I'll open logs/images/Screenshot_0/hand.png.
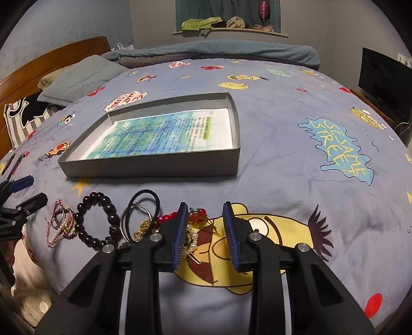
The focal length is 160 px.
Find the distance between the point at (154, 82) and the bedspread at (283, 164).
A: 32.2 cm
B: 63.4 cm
B
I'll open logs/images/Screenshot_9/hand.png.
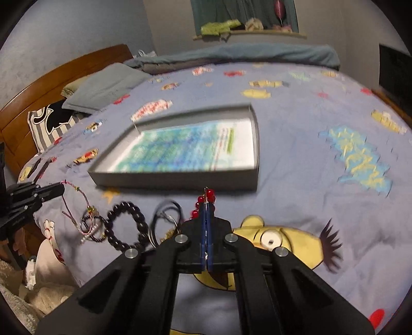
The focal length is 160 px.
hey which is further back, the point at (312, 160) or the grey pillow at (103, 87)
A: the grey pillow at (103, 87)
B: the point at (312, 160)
A
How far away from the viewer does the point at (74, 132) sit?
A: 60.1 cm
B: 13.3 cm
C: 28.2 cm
A
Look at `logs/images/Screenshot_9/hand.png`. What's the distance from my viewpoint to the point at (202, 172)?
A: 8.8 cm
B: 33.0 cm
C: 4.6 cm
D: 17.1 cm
D
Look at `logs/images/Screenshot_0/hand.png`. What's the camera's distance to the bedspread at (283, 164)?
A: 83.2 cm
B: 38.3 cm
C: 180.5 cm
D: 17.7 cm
D
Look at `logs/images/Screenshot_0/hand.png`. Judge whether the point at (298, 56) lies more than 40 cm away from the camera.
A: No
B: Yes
B
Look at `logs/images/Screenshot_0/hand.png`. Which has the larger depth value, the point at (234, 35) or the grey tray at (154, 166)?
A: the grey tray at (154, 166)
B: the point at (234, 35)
B
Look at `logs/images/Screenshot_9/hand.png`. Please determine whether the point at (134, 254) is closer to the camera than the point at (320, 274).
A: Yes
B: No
A
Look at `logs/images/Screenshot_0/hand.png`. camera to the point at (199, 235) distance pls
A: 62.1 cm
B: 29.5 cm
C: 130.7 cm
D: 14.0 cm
D
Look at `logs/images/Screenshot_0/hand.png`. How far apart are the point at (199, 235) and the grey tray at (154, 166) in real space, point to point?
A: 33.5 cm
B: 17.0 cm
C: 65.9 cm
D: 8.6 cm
D
